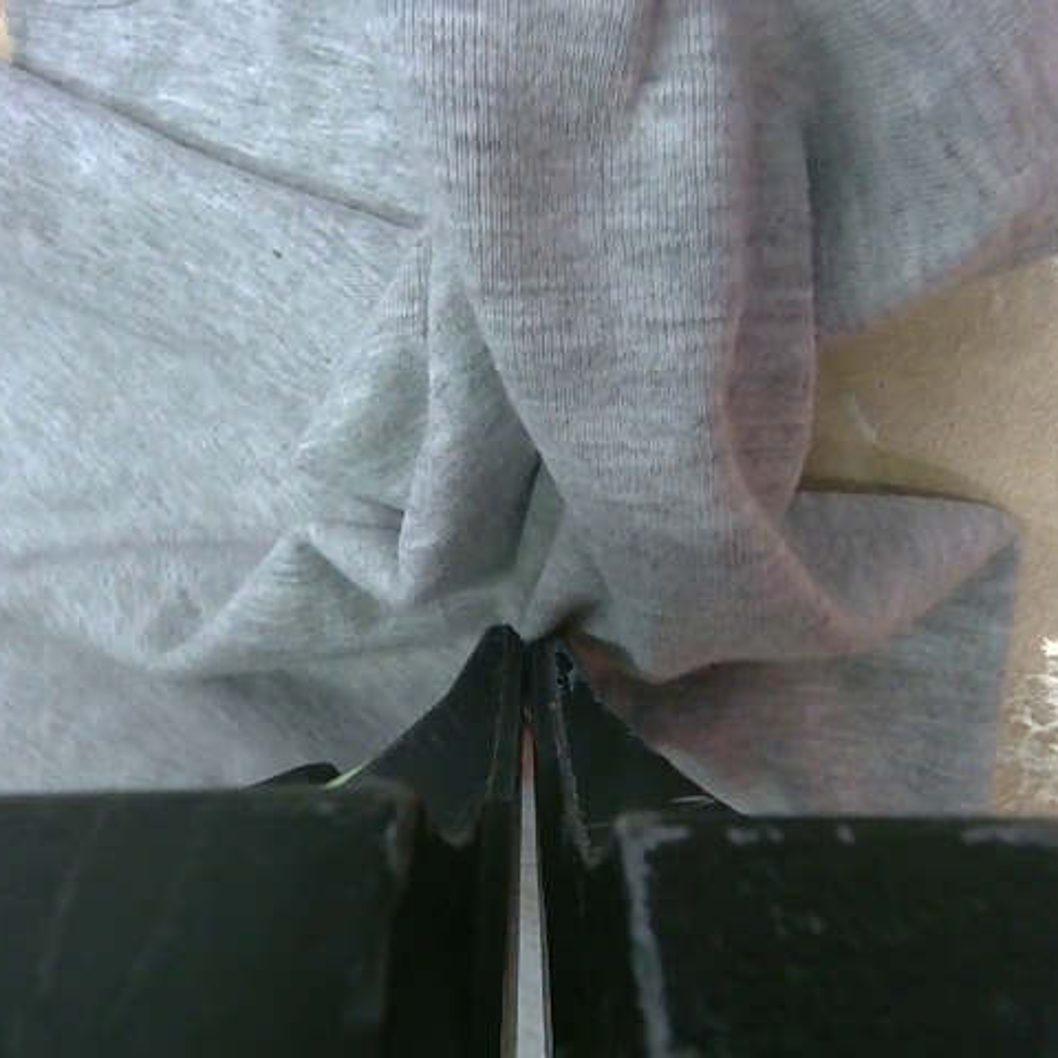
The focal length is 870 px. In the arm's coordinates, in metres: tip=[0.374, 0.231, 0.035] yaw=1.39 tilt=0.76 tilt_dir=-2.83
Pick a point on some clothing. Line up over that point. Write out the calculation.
Clothing: pixel (278, 232)
Where the gripper would land: (570, 616)
Gap right in the picture ≈ -0.054 m
Gap up in the picture ≈ 0.072 m
Picture right, in the arm's axes = (cos(yaw), sin(yaw)) = (cos(1.39), sin(1.39)) = (0.180, 0.984)
Picture up, in the arm's axes = (-sin(yaw), cos(yaw)) = (-0.984, 0.180)
Move = gap right × picture right + gap up × picture up = -0.054 × (0.180, 0.984) + 0.072 × (-0.984, 0.180) = (-0.081, -0.040) m
Goal = tip + move = (0.374, 0.231) + (-0.081, -0.040) = (0.293, 0.191) m
Length of the move = √((-0.081)² + (-0.040)²) = 0.090 m
Lined up already (within 0.02 m)? 0.090 ≥ 0.02, so no
